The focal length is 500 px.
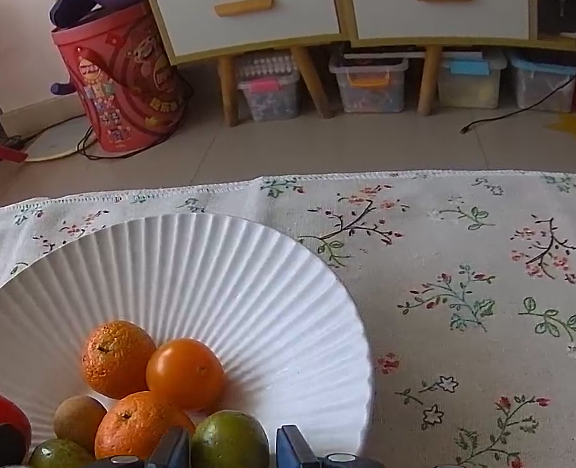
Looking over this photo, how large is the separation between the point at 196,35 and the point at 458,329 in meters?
0.945

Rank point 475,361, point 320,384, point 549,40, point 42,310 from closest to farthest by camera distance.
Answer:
point 320,384
point 475,361
point 42,310
point 549,40

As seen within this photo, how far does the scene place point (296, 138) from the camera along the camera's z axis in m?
1.088

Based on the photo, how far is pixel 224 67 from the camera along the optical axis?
1085 mm

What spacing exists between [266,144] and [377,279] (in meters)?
0.861

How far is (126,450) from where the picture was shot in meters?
0.158

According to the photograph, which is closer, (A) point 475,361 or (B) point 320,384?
(B) point 320,384

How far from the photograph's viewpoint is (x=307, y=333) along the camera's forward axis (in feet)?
0.663

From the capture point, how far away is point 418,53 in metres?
1.007

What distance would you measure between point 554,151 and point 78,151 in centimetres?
116.5

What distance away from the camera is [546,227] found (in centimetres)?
28.2

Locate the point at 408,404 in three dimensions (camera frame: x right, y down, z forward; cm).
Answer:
(5.4, 7.2, 20.4)

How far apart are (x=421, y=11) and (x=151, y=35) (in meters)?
0.602

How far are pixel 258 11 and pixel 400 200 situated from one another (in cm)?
78.5

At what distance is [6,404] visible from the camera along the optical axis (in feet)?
0.555

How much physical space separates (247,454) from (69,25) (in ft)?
3.970

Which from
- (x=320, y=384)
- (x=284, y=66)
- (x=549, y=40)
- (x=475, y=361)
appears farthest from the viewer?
(x=284, y=66)

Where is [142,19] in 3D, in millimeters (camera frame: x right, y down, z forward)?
(-316, -508, 1044)

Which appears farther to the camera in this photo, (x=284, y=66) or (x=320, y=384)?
(x=284, y=66)

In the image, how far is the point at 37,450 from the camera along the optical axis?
167 mm

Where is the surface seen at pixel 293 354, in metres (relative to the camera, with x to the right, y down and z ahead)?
(0.002, 0.049, 0.200)

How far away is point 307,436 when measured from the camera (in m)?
0.166

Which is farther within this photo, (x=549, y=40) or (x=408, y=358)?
(x=549, y=40)
